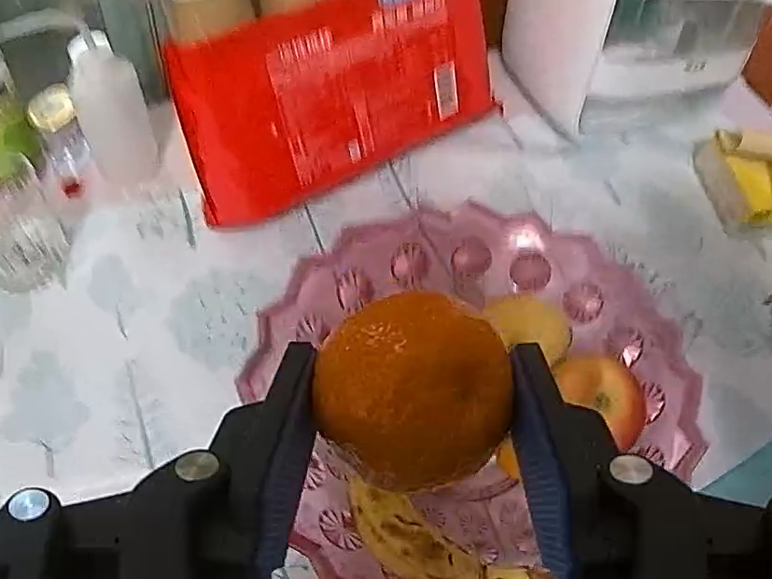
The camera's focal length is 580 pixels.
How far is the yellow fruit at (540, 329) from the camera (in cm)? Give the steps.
Physical size ~ 5.9 cm
Opposite edges: (487, 304), (570, 344)
Size in the image = sqrt((570 - 487)**2 + (344 - 304)**2) = 92 px
Depth = focal length * physical size / size in the image = 580 * 5.9 / 92 = 37.2 cm
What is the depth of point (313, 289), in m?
0.359
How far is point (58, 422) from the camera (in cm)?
33.2
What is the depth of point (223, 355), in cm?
38.4
